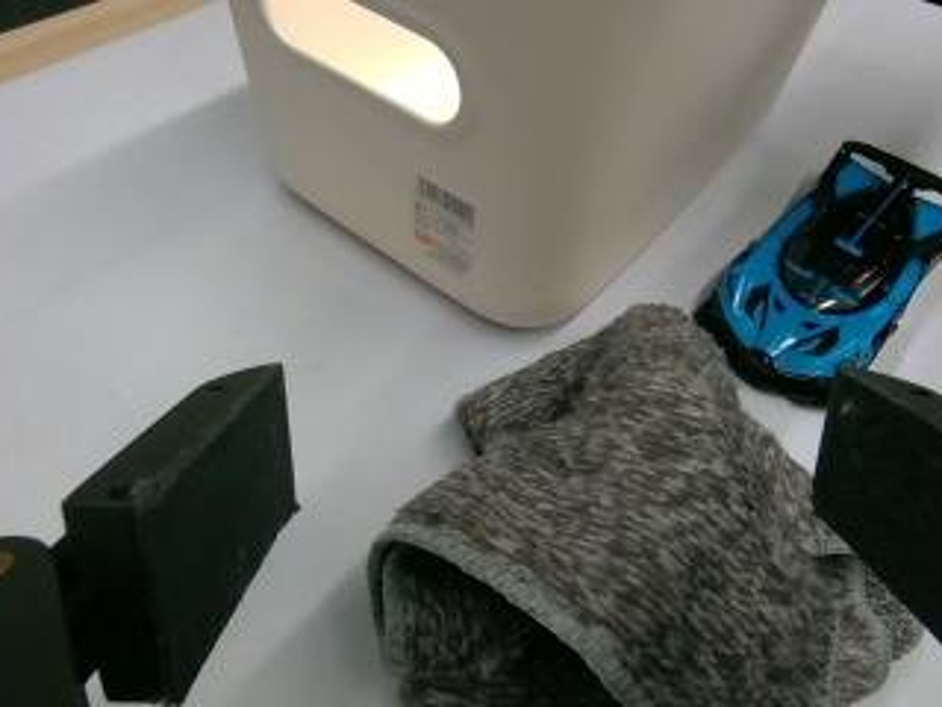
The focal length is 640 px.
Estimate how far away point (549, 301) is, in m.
0.243
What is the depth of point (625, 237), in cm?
25.2
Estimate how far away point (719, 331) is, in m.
0.260
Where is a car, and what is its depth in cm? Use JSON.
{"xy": [808, 301], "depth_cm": 25.9}
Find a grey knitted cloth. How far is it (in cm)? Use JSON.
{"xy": [616, 567], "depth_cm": 12.3}
